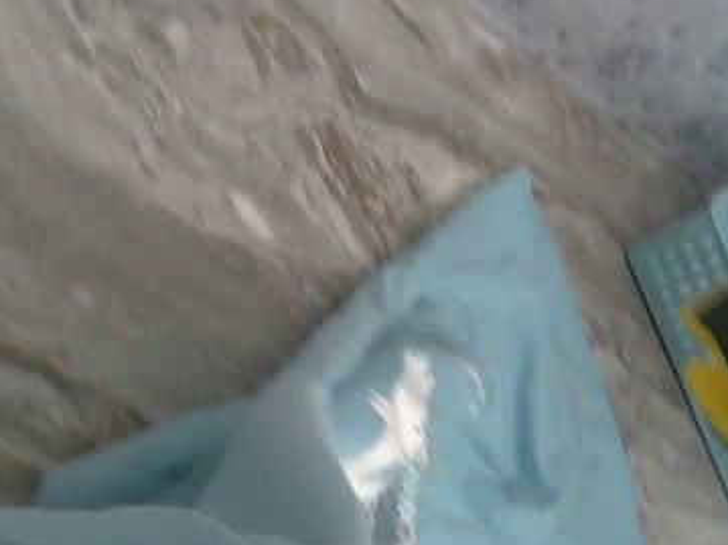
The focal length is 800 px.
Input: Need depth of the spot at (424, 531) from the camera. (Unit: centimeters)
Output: About 46.1 cm from the camera.
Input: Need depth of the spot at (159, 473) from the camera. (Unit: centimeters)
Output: About 35.6 cm from the camera.
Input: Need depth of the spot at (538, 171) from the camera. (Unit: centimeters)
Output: About 63.9 cm from the camera.
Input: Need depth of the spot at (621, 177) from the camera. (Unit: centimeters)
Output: About 71.4 cm from the camera.
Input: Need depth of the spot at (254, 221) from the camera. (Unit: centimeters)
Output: About 45.1 cm from the camera.
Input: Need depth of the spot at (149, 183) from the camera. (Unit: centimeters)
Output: About 41.6 cm from the camera.
